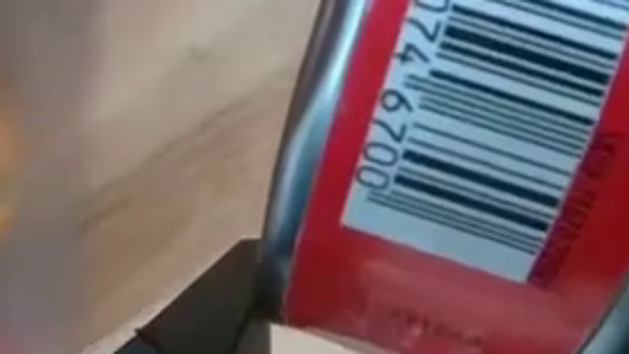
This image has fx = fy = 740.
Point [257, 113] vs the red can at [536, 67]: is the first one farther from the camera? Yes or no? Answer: yes
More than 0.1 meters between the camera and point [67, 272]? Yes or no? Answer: yes
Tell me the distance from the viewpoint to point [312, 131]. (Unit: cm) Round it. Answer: 6 centimeters or so.
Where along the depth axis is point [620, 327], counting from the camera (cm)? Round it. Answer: Estimated at 6 centimeters.
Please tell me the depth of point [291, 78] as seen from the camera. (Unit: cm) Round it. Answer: Roughly 16 centimeters from the viewpoint.
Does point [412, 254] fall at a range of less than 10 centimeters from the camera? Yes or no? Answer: yes
